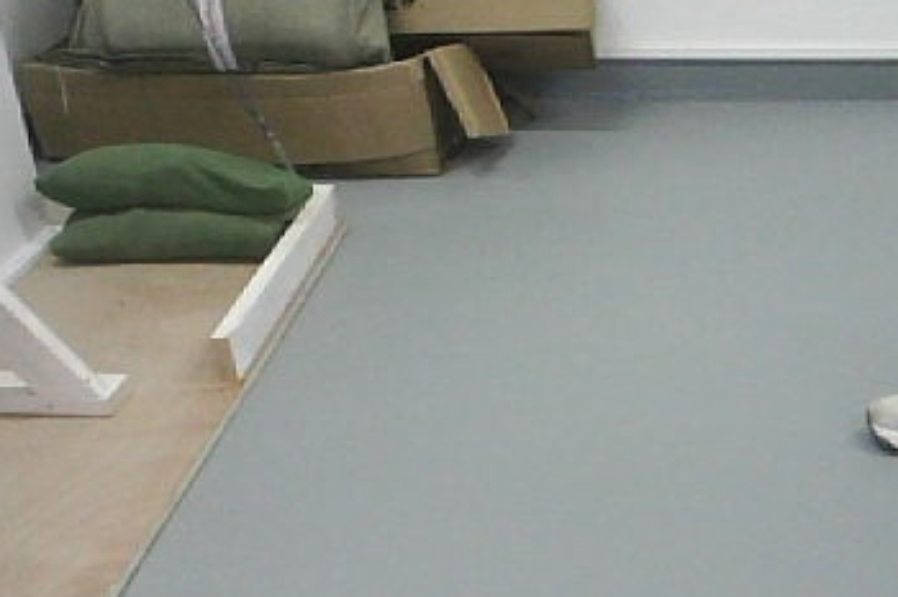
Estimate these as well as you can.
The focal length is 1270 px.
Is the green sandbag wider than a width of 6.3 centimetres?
yes

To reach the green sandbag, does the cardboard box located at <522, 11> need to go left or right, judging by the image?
left

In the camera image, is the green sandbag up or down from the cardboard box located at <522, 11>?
down

